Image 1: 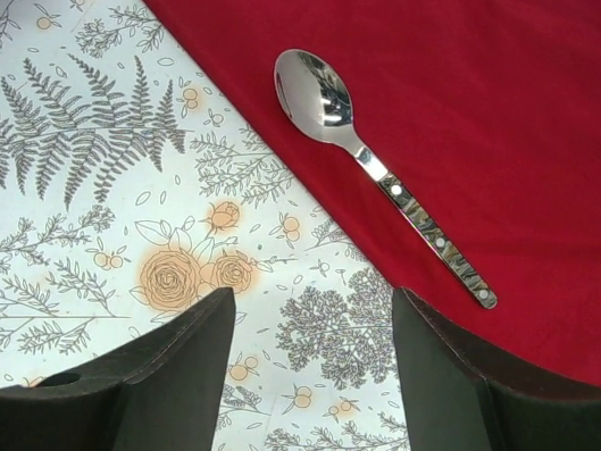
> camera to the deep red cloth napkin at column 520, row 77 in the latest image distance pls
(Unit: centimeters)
about 30.2 cm
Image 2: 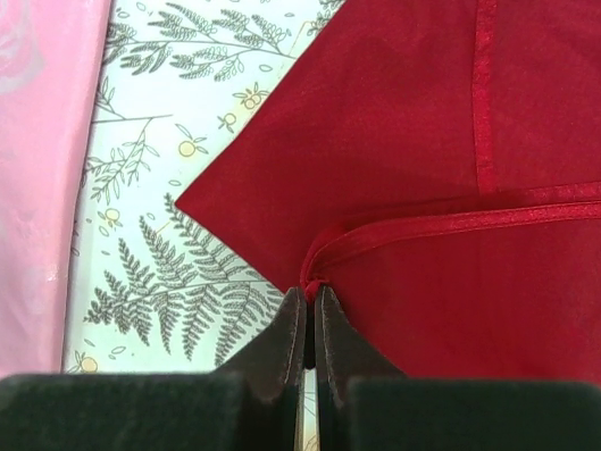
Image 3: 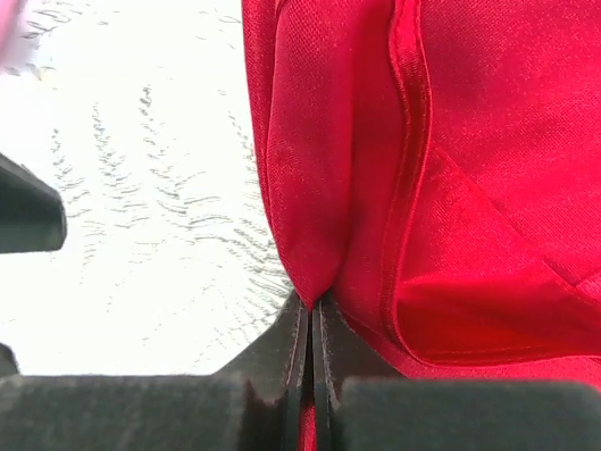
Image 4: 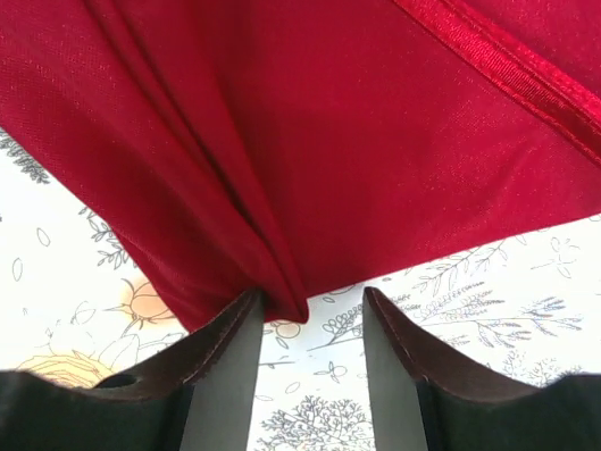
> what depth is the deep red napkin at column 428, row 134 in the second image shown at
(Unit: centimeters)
about 21.0 cm
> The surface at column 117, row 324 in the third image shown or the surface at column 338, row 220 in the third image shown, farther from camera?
the surface at column 117, row 324 in the third image shown
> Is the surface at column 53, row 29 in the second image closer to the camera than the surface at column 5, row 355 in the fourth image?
nope
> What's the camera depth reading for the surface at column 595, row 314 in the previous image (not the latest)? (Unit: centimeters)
about 13.4 cm
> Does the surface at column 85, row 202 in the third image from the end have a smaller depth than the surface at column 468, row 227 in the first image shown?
yep
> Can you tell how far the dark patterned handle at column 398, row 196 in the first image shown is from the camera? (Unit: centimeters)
about 29.4 cm
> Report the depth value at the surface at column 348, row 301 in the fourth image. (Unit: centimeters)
about 16.1 cm
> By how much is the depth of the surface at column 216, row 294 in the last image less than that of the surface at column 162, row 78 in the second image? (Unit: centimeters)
8.6 cm
